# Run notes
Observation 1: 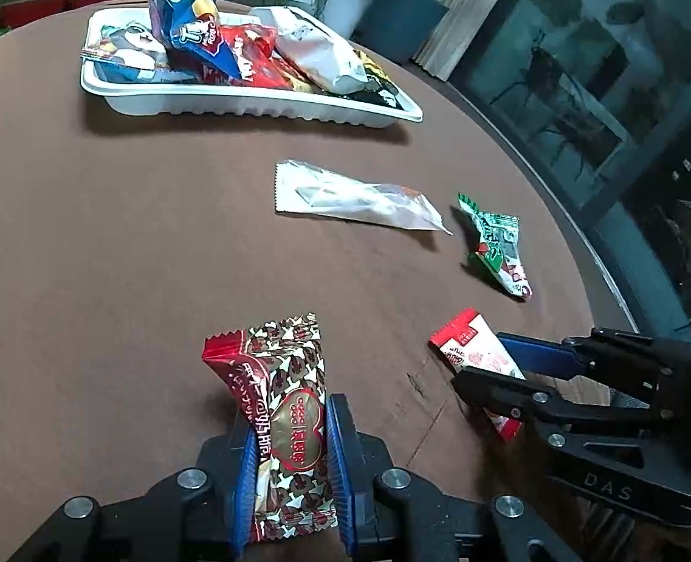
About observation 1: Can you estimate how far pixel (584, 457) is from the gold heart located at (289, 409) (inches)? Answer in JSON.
{"result_in": 4.7}
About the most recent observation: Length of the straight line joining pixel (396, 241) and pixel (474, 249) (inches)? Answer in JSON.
{"result_in": 3.8}
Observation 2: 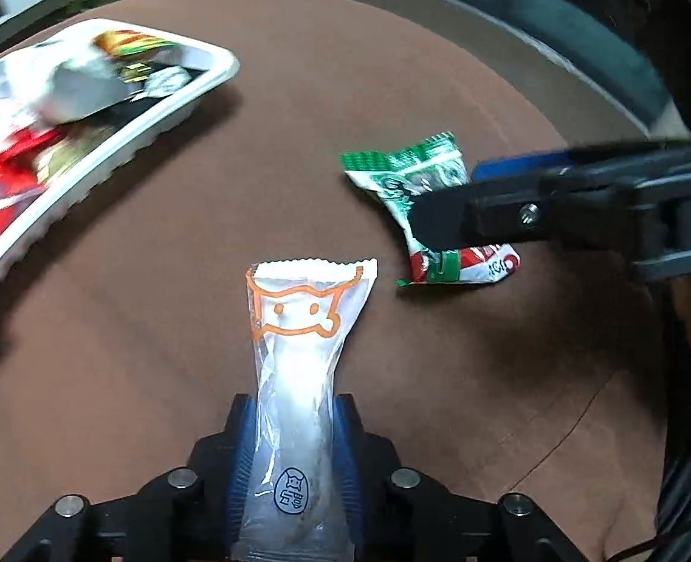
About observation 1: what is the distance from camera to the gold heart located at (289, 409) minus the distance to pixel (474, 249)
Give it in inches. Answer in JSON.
{"result_in": -9.1}
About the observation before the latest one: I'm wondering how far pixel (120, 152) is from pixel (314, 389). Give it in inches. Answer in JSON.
{"result_in": 8.9}
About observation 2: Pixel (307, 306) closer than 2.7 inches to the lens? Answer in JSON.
{"result": false}
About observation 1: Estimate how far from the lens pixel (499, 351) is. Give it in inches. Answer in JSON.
{"result_in": 8.3}
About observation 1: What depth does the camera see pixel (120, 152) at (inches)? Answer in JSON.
{"result_in": 8.8}
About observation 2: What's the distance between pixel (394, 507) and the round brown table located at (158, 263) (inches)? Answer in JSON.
{"result_in": 5.9}
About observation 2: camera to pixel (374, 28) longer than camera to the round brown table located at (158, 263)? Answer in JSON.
{"result": true}
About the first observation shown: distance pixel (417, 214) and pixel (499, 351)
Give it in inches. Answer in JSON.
{"result_in": 5.2}
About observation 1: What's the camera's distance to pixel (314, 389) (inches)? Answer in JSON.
{"result_in": 4.5}
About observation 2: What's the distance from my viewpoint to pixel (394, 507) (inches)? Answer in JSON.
{"result_in": 2.8}
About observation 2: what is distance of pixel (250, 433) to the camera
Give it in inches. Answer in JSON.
{"result_in": 4.0}
